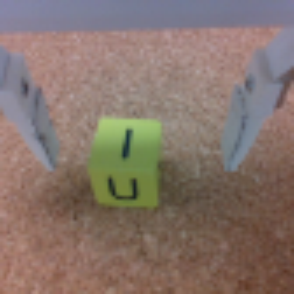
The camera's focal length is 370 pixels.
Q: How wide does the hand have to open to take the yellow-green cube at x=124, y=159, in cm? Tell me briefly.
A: About 3.4 centimeters across.
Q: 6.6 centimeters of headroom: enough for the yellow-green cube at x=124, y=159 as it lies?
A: yes
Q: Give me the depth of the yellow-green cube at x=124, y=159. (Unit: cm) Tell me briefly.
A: It's about 18.1 centimeters away.
